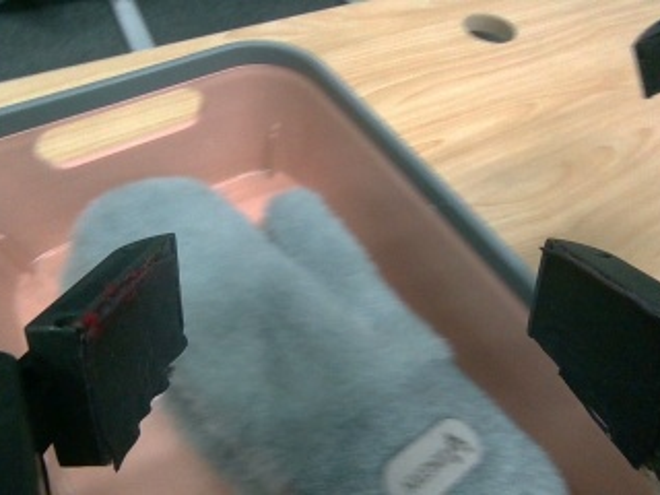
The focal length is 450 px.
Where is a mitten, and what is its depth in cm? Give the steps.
Pixel: (291, 300)
Endpoints: (204, 459), (392, 292)
Size in pixels = sqrt((392 - 204)^2 + (459 - 292)^2) = 251 px
Actual size ≈ 10.1 cm
Distance from the camera = focal length * actual size / size in pixels = 450 * 10.1 / 251 = 18.1 cm
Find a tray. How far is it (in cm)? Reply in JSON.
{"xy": [374, 143], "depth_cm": 21.0}
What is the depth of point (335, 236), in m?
0.212
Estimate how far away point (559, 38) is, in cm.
42.4
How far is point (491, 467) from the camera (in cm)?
14.3
